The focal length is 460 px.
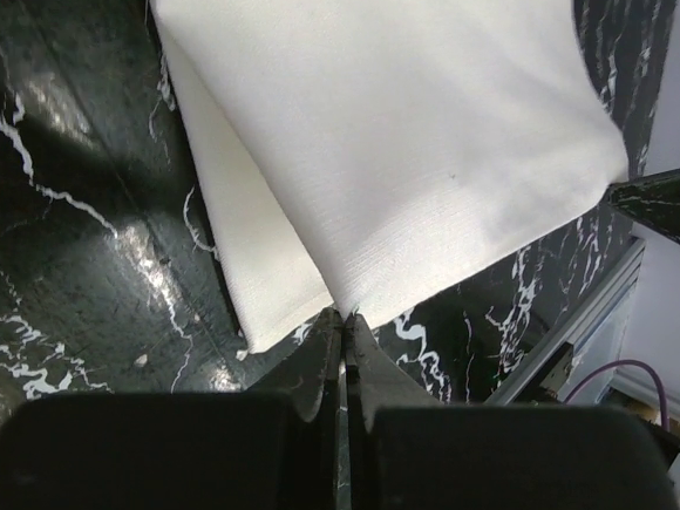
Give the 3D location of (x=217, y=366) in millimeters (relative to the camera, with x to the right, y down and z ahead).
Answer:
(-59, 53, 219)

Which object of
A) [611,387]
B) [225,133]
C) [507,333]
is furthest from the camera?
[611,387]

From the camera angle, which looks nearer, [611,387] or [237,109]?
[237,109]

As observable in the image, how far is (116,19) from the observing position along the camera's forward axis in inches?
5.71

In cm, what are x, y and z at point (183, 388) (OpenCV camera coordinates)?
(-7.2, 6.2, 21.1)

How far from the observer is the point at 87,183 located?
0.512 feet

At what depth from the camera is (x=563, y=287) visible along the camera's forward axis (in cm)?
48.6

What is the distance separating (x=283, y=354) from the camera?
0.246m

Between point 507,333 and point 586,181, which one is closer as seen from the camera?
point 586,181

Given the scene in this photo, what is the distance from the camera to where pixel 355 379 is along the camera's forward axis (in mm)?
88

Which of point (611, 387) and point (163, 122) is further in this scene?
point (611, 387)

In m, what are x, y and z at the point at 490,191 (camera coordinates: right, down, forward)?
(0.067, -0.028, 0.200)

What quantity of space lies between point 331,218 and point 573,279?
437 mm

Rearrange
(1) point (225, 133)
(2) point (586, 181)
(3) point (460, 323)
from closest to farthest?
1. (1) point (225, 133)
2. (2) point (586, 181)
3. (3) point (460, 323)

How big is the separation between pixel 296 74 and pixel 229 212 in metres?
0.061

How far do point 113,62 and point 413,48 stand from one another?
0.424ft

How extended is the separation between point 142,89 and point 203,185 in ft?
0.132

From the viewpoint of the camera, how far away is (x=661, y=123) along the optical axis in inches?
19.61

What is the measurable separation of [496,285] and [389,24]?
24.5 cm

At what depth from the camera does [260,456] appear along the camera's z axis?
3.4 cm

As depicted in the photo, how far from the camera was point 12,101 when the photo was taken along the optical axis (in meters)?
0.136

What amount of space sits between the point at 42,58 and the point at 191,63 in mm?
43

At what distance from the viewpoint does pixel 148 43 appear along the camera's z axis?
0.153 m
